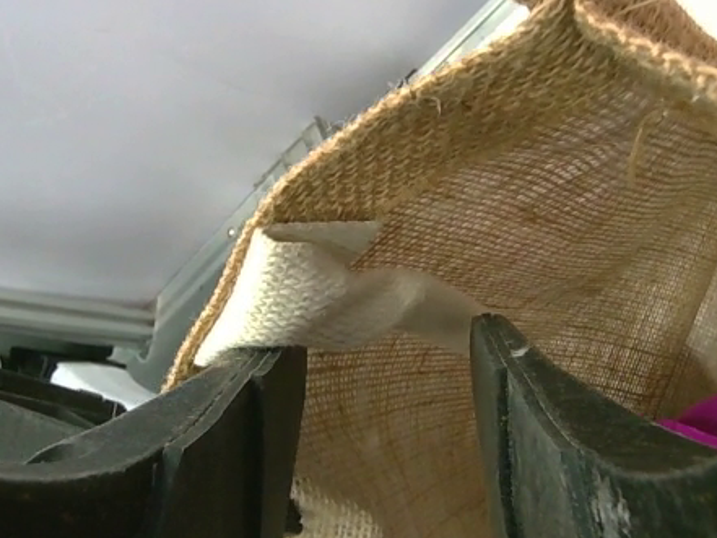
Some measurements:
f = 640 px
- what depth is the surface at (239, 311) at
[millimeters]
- 115 millimeters
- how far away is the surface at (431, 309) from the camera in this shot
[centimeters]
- 13.8 centimeters
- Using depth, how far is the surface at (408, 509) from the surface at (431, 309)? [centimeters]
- 6.1 centimeters
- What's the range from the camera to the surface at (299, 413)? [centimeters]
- 13.9 centimeters
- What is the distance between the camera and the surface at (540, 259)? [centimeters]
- 15.7 centimeters
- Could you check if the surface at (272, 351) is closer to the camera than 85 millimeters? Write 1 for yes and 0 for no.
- 0
